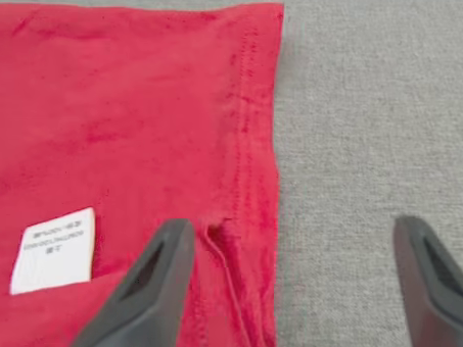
**Does the width of the small white tag fall short of 40 mm?**
Yes.

**which way must the small white tag travel sideways to end up centred in the photo?**
right

